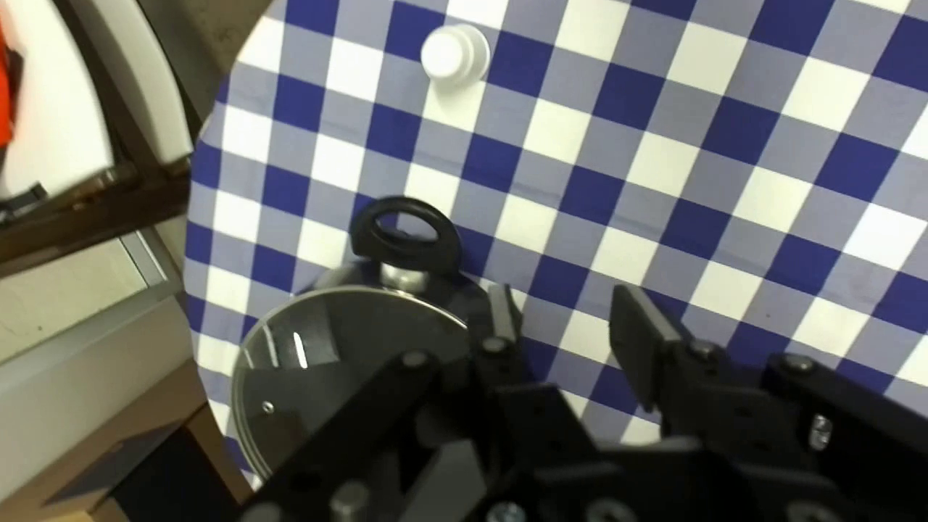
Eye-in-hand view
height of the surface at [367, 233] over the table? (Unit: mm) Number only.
110
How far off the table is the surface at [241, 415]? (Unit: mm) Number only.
101
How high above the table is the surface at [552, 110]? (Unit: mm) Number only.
0
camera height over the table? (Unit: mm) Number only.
451
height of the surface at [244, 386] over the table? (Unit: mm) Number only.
101
